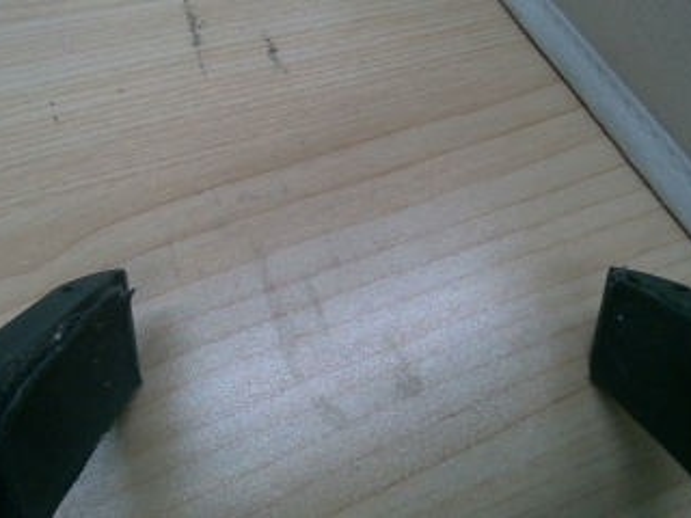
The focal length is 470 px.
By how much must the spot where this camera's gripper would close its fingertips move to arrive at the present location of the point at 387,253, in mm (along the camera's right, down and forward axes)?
(8, -9, 2)

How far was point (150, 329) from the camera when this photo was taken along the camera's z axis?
0.10m

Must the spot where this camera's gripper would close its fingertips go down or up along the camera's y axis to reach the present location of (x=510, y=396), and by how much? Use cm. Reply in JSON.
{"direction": "down", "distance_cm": 2.2}

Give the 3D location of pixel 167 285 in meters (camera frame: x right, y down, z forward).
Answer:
(-0.042, 0.006, 0.109)

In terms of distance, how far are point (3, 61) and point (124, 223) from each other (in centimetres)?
7.3

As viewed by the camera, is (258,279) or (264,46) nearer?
(258,279)

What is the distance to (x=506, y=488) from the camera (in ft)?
0.32

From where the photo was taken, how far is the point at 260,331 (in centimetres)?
10.5

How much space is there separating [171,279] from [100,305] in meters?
0.04

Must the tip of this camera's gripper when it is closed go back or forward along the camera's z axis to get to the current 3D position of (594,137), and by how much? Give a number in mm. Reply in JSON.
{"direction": "forward", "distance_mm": 24}

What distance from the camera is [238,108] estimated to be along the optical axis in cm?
13.3

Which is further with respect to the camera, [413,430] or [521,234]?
[521,234]

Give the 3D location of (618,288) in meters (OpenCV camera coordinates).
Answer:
(0.048, 0.005, 0.087)

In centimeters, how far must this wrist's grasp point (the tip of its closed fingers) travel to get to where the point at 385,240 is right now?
1.5

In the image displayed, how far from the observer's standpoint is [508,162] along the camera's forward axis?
13.1cm

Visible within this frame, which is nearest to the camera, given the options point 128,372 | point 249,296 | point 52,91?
point 128,372

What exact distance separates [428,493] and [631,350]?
0.152ft

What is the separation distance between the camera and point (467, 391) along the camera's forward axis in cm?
10.4

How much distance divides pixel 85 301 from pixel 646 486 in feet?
0.33

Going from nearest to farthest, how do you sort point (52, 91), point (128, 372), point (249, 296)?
point (128, 372) < point (249, 296) < point (52, 91)

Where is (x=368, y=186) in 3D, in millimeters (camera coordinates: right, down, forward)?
(6, -19, 124)

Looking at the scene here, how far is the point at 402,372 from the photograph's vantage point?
104 millimetres

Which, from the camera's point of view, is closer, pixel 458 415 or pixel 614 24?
pixel 458 415

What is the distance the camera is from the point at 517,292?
115 mm

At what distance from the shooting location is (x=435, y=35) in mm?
151

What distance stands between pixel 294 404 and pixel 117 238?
0.197ft

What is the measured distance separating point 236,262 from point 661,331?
85 millimetres
